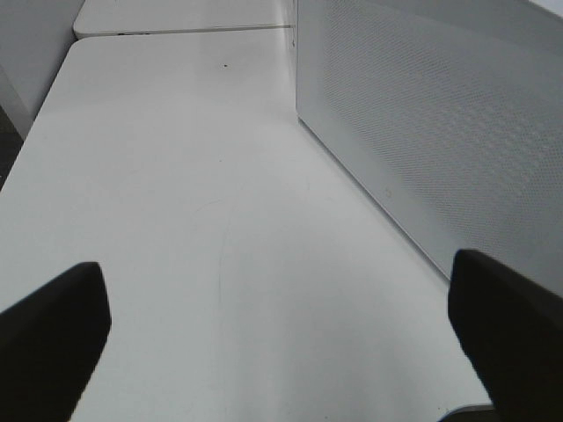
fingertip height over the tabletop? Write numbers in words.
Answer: twenty-four centimetres
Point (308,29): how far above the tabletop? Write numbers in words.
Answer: thirteen centimetres
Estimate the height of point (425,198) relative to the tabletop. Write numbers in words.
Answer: seven centimetres
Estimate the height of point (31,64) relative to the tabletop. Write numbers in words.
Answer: four centimetres
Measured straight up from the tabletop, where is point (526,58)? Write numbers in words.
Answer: twenty-two centimetres
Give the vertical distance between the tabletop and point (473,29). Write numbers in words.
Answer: twenty-two centimetres
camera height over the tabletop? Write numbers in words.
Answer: thirty-five centimetres
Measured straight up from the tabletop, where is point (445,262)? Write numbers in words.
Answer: two centimetres
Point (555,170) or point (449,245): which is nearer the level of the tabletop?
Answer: point (449,245)
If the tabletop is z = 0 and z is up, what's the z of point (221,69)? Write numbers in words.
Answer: zero centimetres
